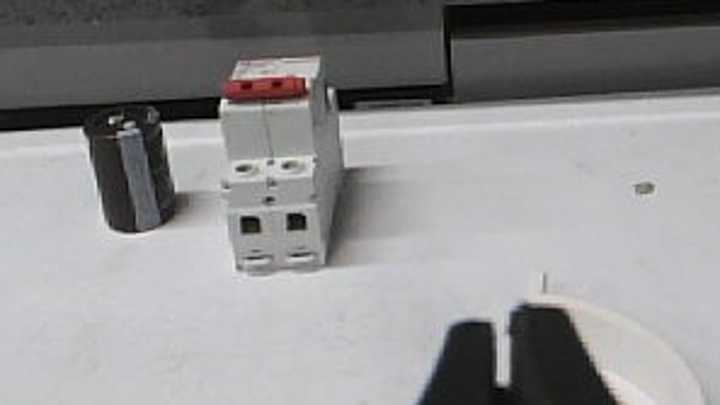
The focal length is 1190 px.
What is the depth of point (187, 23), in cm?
56.0
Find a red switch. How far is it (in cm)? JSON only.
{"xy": [280, 161], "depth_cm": 45.5}
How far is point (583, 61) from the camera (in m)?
0.577
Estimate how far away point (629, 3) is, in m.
0.577
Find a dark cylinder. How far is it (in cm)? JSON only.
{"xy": [127, 170], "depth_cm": 47.8}
